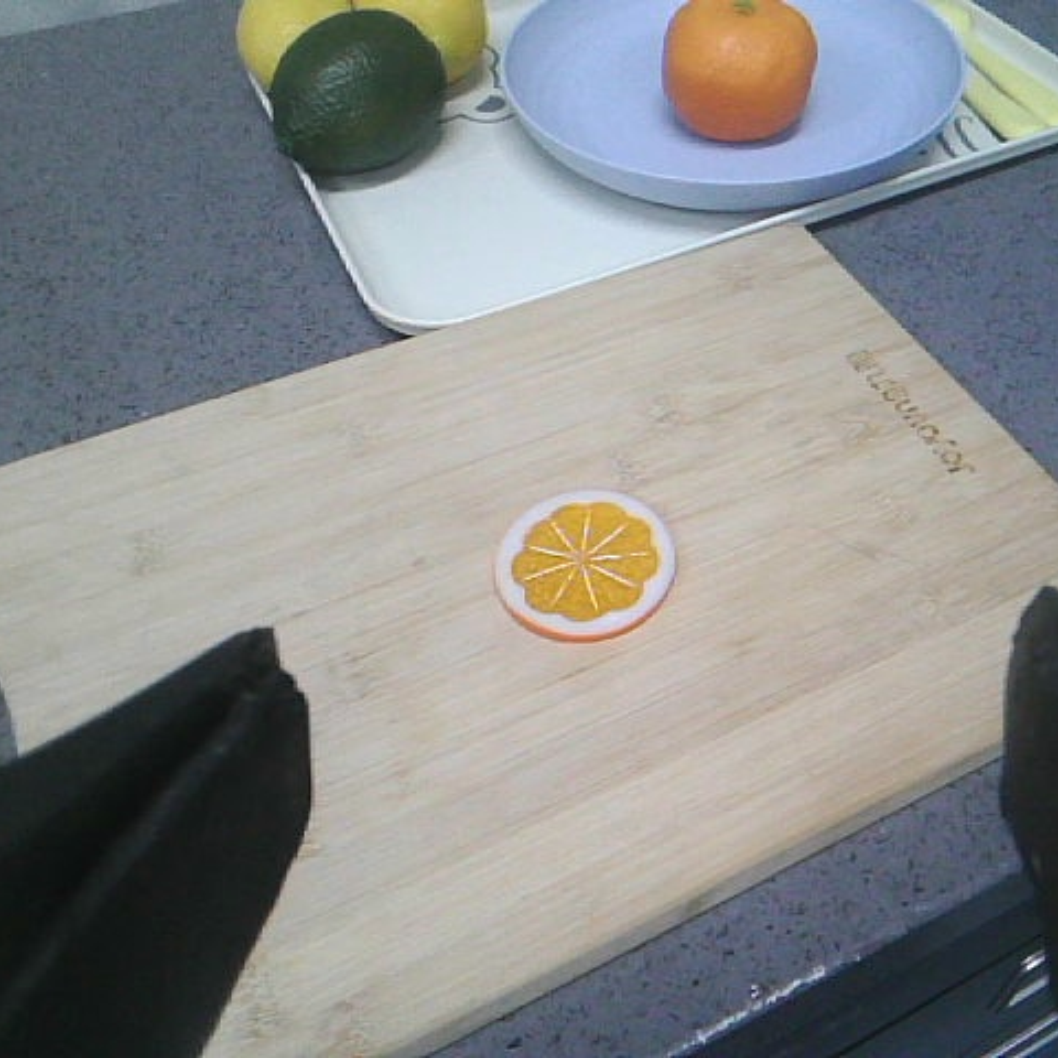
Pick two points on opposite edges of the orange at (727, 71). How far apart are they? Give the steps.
Real span ≈ 6.8 cm
Opposite edges: (664, 71), (812, 71)
Apparent span = 812 − 664 = 148 px
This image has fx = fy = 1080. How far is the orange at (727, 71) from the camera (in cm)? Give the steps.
Depth = focal length × real span / apparent span = 1080 × 6.8 / 148 = 49.6 cm
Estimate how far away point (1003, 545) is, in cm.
35.0
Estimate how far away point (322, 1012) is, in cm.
26.1
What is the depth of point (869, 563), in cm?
34.7
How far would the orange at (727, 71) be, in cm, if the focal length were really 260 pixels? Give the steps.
Depth = focal length × real span / apparent span = 260 × 6.8 / 148 = 11.9 cm
